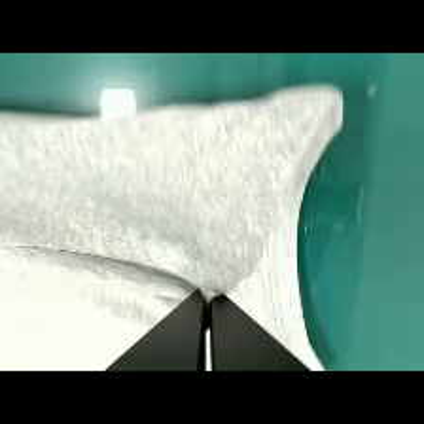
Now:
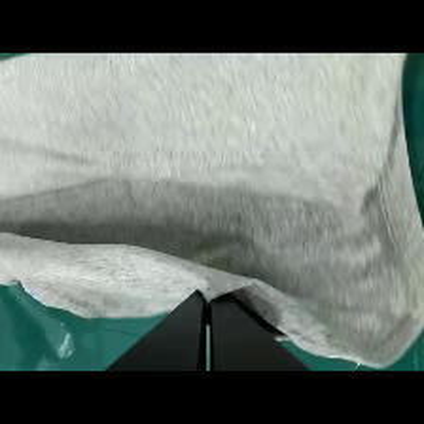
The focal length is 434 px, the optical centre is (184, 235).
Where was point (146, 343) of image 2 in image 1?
on the gripper
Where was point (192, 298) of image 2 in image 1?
on the gripper
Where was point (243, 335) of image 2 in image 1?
on the gripper
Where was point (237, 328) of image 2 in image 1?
on the gripper
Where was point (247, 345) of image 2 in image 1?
on the gripper
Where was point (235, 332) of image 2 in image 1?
on the gripper
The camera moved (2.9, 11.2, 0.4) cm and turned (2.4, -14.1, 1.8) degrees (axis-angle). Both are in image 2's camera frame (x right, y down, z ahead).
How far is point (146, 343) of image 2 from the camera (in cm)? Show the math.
Same point in image 1: it moves with the camera, so can't triangulate
Estimated depth ≈ 11.7 cm
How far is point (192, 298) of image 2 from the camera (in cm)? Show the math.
Same point in image 1: it moves with the camera, so can't triangulate
Estimated depth ≈ 15.8 cm
